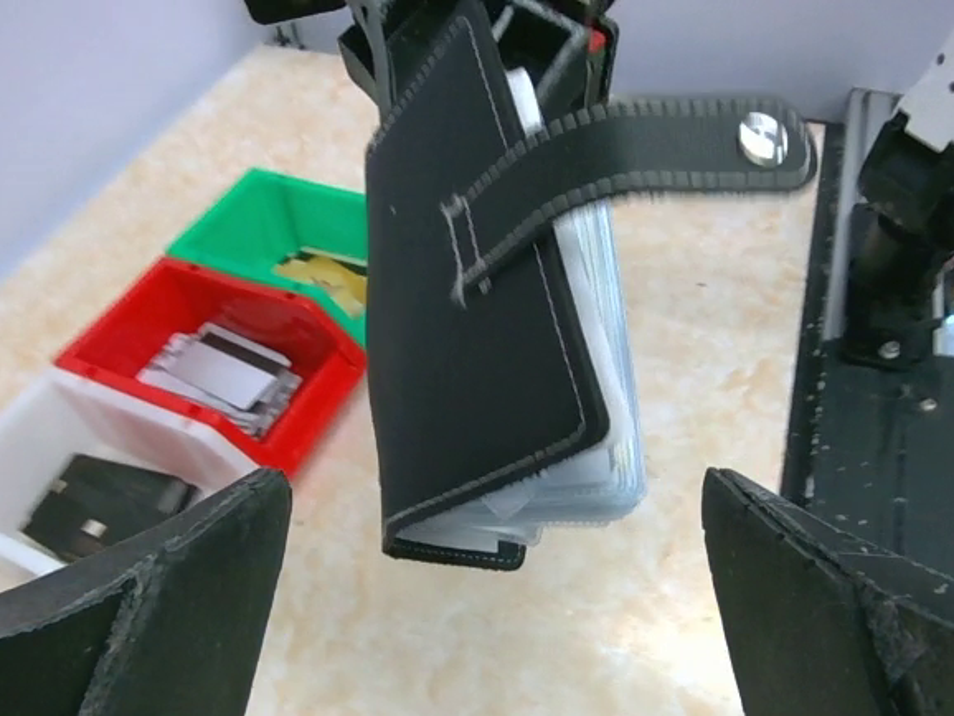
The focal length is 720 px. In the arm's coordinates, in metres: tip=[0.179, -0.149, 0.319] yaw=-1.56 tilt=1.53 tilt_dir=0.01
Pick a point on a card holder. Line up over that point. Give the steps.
Card holder: at (489, 408)
Spot straight below the gripper: (493, 488)
Error right in the image: about 0.001 m
Error up in the image: about 0.011 m
Image right, in the arm's axes = (cos(yaw), sin(yaw)) = (cos(-1.56), sin(-1.56)) = (0.011, -1.000)
Image up, in the arm's axes = (-sin(yaw), cos(yaw)) = (1.000, 0.011)
Move = error right * image right + error up * image up = 0.001 * (0.011, -1.000) + 0.011 * (1.000, 0.011) = (0.011, -0.001) m
New position = tip + move = (0.179, -0.149) + (0.011, -0.001) = (0.190, -0.150) m
Length of the move = sqrt(0.011^2 + (-0.001)^2) = 0.011 m
Lined up before moving (within 0.02 m)? 0.011 < 0.02, so yes
